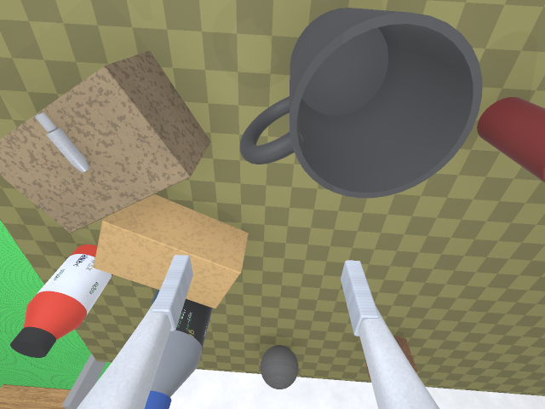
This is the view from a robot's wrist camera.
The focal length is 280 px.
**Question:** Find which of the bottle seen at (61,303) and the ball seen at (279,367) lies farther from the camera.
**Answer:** The ball

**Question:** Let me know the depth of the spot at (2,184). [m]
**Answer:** Approximately 0.278 metres

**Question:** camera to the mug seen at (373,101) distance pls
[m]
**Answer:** Approximately 0.203 metres

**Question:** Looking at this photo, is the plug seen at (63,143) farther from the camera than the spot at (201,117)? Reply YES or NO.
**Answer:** NO

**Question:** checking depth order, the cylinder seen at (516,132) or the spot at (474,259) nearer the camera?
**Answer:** The cylinder seen at (516,132)

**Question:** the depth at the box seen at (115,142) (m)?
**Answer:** Approximately 0.177 metres

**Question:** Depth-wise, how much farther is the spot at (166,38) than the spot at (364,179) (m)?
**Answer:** Approximately 0.057 metres

